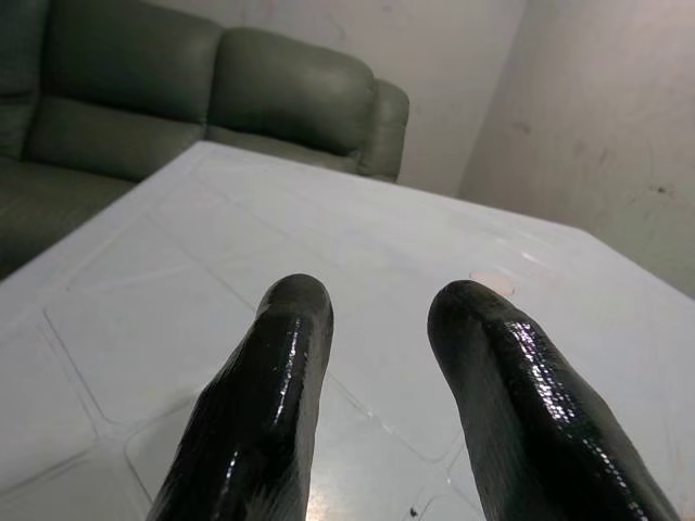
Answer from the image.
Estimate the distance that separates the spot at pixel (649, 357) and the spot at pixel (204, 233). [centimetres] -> 43.2 cm
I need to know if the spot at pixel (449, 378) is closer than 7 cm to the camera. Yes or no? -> no
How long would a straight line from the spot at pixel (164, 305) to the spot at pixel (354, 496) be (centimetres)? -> 16.7 cm
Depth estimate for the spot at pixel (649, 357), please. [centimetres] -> 41.3 cm
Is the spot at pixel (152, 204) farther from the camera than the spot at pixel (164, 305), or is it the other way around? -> the spot at pixel (152, 204)
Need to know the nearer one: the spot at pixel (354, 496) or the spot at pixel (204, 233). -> the spot at pixel (354, 496)
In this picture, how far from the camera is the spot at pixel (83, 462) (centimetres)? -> 16.6 cm
